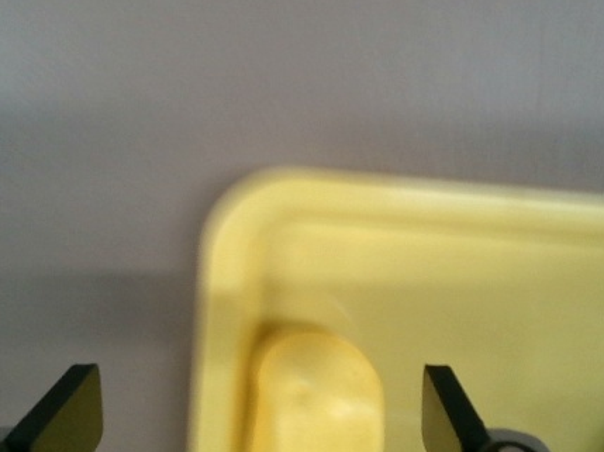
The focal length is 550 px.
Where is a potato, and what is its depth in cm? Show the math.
Pixel: (316, 425)
Edge pixels: (246, 424), (385, 434)
Size in pixels = sqrt((385 - 246)**2 + (434 - 424)**2) = 139 px
True size ~ 6.5 cm
Depth = focal length * true size / size in pixels = 550 * 6.5 / 139 = 25.7 cm
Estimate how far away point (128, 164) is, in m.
0.252
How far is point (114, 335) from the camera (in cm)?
26.5
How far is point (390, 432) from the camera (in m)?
0.279
